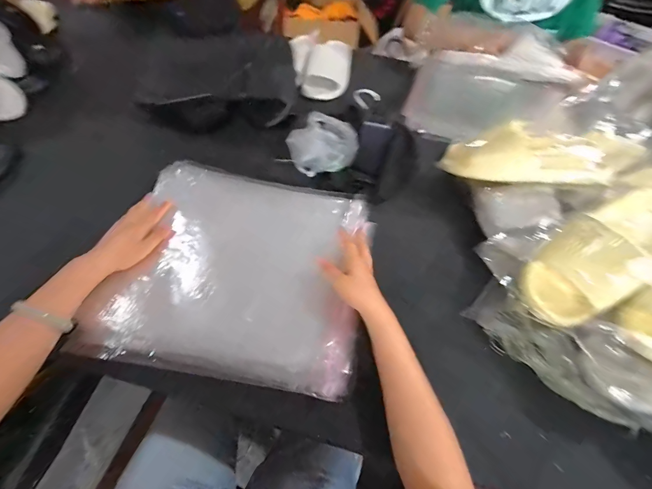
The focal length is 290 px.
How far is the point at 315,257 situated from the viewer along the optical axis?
0.464m

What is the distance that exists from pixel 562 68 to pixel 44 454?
55.93 inches

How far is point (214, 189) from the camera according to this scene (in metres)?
0.548

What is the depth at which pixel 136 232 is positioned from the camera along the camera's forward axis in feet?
1.555

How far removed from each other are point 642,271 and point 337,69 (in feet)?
2.396

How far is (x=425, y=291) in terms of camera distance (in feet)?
1.683

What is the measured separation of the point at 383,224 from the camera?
1.883ft

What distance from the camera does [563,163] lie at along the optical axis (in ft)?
1.568

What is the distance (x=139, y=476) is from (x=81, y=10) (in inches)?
39.96

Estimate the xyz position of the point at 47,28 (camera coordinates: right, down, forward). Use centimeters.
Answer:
(-81.1, -62.9, 85.1)

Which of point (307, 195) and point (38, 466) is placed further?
point (38, 466)

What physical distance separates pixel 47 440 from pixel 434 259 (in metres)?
0.948

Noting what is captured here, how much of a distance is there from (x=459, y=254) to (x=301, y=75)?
0.592m

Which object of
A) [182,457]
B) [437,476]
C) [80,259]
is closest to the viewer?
[437,476]

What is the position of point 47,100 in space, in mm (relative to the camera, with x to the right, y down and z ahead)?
(-647, -335, 679)

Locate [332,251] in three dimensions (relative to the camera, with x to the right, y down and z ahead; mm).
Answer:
(10, 12, 468)

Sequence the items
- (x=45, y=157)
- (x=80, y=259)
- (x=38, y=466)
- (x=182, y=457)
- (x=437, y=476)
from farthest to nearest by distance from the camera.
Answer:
(x=38, y=466), (x=45, y=157), (x=182, y=457), (x=80, y=259), (x=437, y=476)

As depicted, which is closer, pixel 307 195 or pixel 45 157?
pixel 307 195

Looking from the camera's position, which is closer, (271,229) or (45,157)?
(271,229)

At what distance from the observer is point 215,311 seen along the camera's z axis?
431 millimetres

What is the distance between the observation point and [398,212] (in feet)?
1.871

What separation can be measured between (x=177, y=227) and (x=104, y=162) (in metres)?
0.374

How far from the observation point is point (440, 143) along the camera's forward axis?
684 mm
